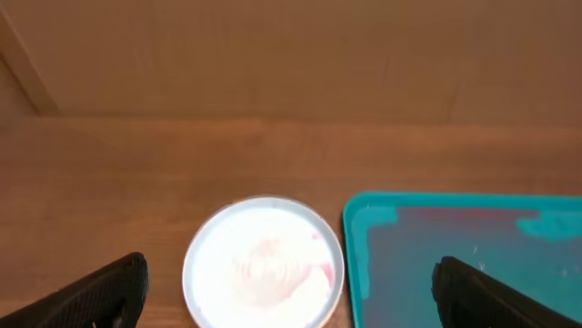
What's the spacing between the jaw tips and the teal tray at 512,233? ~439 millimetres.
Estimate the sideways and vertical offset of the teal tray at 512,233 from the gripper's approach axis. Right by 305 millimetres / down by 191 millimetres.
